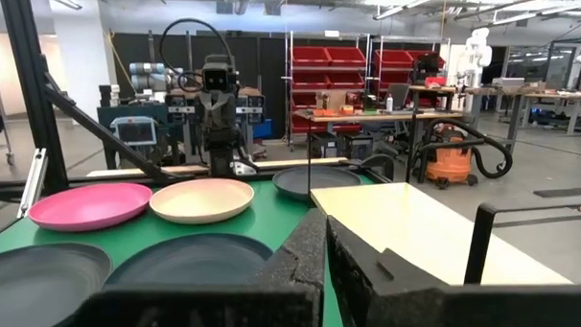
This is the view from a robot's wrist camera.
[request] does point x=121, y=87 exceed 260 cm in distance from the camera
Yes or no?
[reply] Yes.
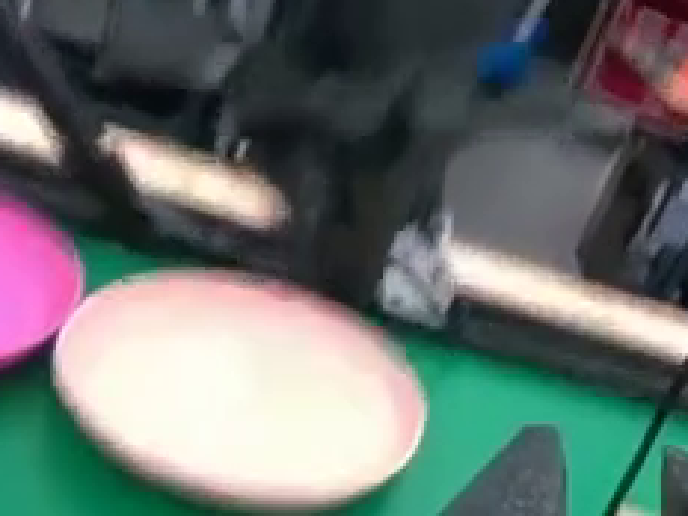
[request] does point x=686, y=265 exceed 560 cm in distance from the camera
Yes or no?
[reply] No.
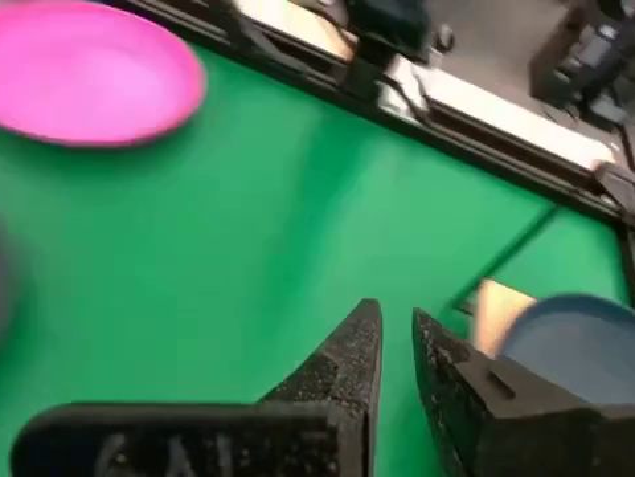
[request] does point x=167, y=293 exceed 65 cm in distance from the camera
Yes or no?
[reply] No.
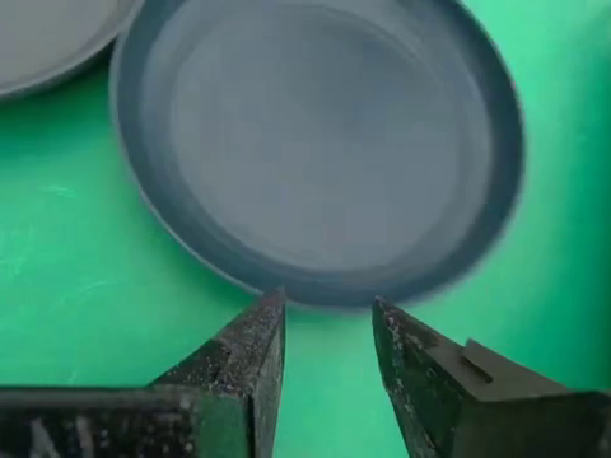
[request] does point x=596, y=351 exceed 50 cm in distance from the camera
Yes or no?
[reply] No.
